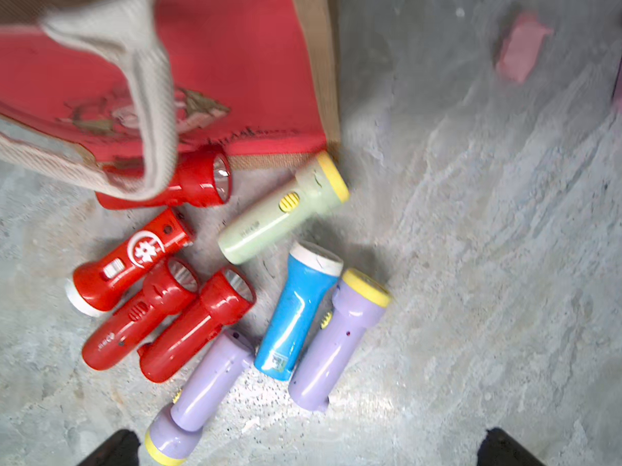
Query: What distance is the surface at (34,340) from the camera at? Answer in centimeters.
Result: 34.4
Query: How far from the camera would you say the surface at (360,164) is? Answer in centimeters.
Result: 32.7
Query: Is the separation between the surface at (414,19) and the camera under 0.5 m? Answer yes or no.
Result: Yes
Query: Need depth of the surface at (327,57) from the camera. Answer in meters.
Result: 0.169
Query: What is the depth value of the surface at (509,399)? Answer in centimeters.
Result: 31.5
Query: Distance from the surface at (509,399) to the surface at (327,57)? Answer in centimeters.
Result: 31.6
